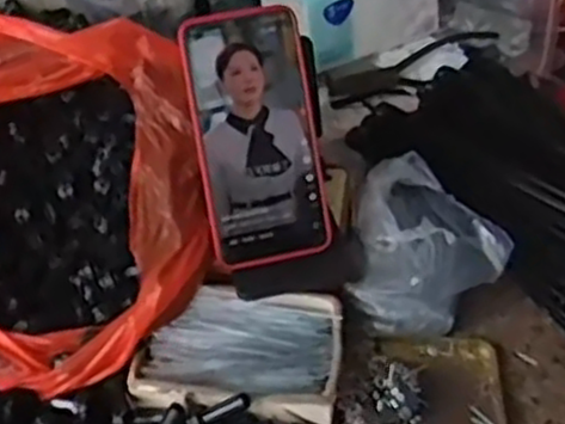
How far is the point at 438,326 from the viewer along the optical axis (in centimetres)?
58.7

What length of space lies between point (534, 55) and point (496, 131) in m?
0.139

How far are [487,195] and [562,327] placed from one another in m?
0.106

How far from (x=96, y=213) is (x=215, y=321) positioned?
11.4 cm

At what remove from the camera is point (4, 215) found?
0.590 meters

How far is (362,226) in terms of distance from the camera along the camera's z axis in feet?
2.030

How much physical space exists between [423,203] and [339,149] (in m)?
0.112

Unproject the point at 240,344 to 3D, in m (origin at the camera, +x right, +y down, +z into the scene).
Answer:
(-0.028, 0.085, 0.567)

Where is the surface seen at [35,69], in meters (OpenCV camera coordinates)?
(-0.189, -0.108, 0.633)

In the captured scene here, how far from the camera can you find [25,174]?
0.607 m

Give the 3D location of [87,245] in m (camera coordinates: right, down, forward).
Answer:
(-0.135, 0.023, 0.589)

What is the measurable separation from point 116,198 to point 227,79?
0.412 feet

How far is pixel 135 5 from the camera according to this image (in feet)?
2.411

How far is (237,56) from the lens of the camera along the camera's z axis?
0.541 metres

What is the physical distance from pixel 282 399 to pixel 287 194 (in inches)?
5.05

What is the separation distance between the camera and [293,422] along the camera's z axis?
53.0 centimetres

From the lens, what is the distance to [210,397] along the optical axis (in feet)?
1.740

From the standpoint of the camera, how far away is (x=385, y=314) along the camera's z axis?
594 millimetres
